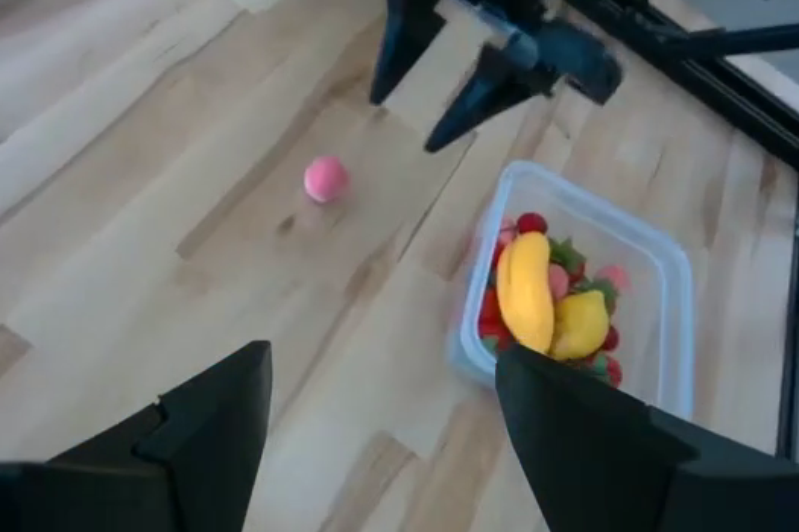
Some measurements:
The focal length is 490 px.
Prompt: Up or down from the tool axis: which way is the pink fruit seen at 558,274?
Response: down

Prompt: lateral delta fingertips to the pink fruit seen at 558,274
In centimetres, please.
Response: 15.6 to the right

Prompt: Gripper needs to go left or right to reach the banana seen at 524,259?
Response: right

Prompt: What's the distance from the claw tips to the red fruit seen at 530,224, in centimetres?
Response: 30.8

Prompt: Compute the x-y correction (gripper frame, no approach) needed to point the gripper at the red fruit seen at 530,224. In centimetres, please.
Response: 13.5 to the right / 3.5 down

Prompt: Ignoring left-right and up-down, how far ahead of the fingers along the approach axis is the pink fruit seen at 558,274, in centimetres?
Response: 26.0

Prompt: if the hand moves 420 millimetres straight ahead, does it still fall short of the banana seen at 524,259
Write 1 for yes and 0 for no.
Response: 0

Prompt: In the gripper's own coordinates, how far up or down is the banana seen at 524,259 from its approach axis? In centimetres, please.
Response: 5.1 down

